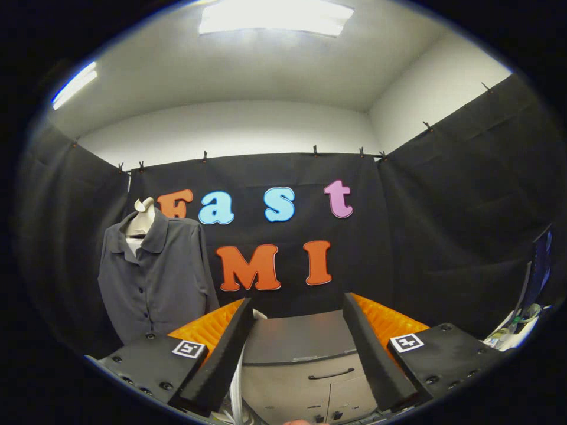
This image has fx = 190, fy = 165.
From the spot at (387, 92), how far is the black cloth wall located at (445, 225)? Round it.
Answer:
8 feet
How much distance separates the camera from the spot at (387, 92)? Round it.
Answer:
6 feet
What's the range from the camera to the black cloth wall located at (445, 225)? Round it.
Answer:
3 feet
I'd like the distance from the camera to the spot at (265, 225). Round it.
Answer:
4 feet
